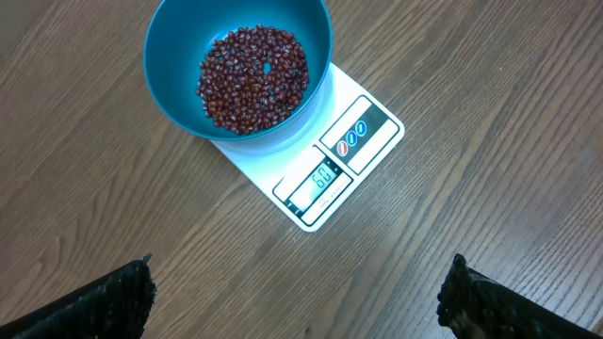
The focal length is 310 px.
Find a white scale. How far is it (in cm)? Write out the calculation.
Position in the image: (308, 161)
Endpoints: (262, 189), (361, 86)
Span in pixels = √((361 - 262)² + (189 - 86)²) = 143 px
True span ≈ 15.2 cm
Distance from the camera = focal length × true span / span in pixels = 310 × 15.2 / 143 = 33.0 cm
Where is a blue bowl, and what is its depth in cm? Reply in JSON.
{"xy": [191, 23], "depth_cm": 30.3}
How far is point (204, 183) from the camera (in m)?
0.353
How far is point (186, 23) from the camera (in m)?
0.299
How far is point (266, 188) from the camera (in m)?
0.322
